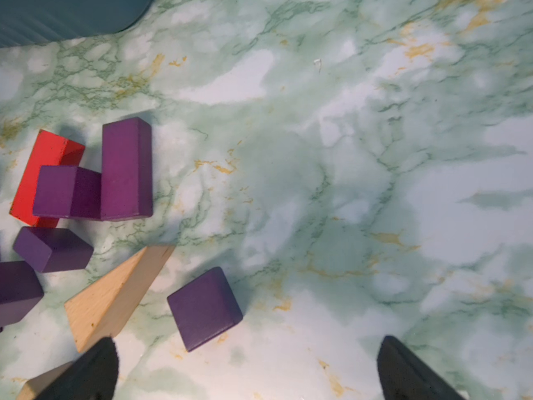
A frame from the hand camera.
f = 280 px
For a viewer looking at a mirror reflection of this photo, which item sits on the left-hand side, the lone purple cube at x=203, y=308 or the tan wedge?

the lone purple cube

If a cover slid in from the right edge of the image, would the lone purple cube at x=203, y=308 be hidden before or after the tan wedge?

before

